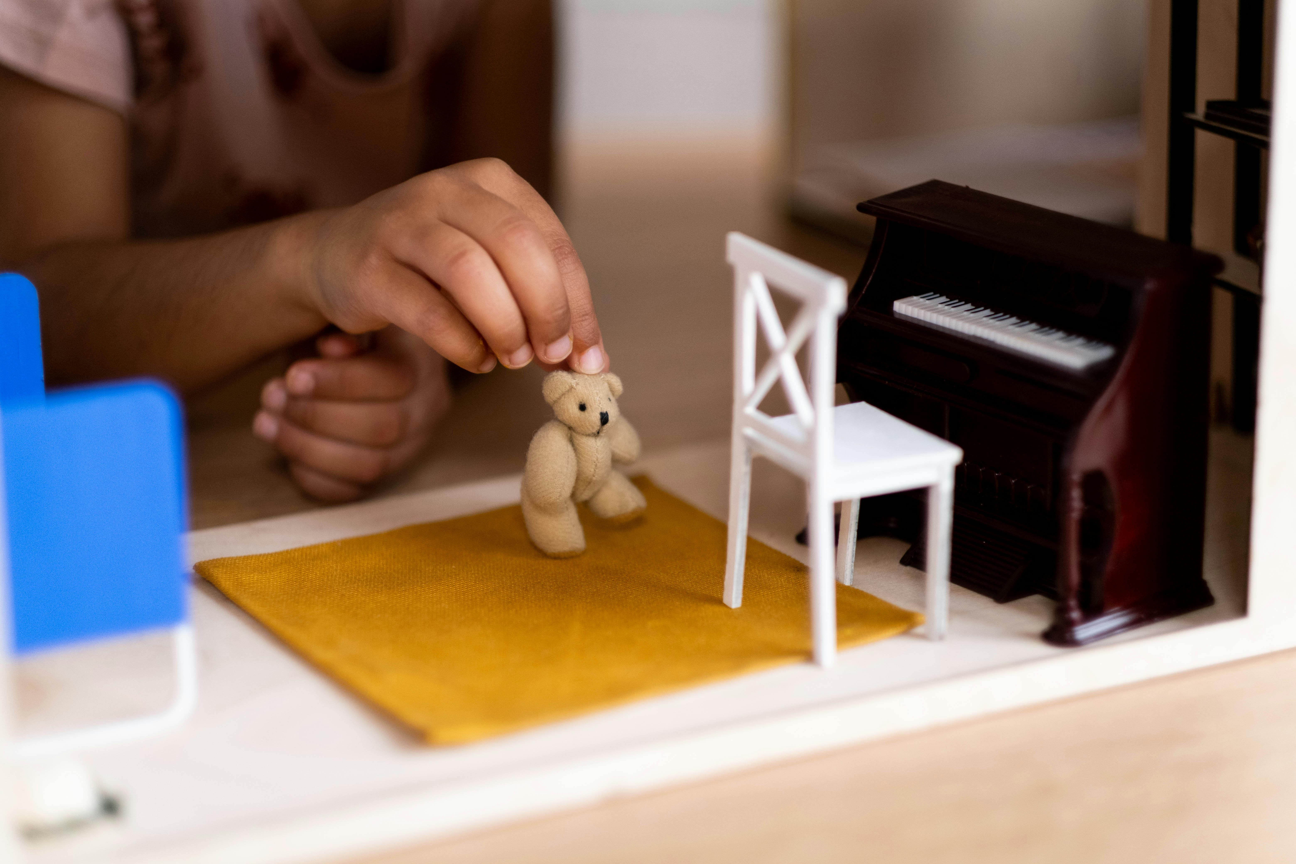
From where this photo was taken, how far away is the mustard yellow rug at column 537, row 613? Roughly 48 centimeters.
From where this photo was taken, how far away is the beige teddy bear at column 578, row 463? Roughly 50 centimeters.
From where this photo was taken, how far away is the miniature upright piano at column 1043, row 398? Roughly 46 centimeters.
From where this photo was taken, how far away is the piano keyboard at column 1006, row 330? Roughly 47 centimeters.
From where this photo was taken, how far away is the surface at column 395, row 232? Roughly 49 centimeters.
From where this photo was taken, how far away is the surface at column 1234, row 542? Roughly 52 centimeters.
